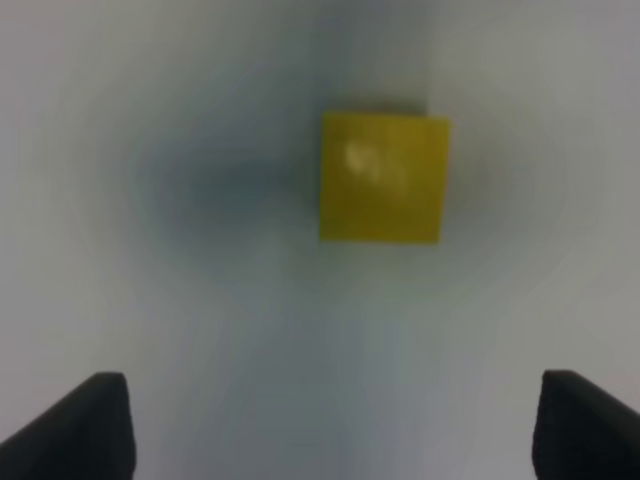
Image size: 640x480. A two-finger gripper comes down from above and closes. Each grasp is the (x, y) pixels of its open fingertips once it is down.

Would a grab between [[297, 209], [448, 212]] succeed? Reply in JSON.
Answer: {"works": true}

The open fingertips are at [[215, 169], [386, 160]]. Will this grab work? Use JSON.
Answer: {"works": false, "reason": "finger_hits_object"}

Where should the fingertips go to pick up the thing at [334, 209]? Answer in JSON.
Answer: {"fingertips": [[291, 171], [462, 174]]}

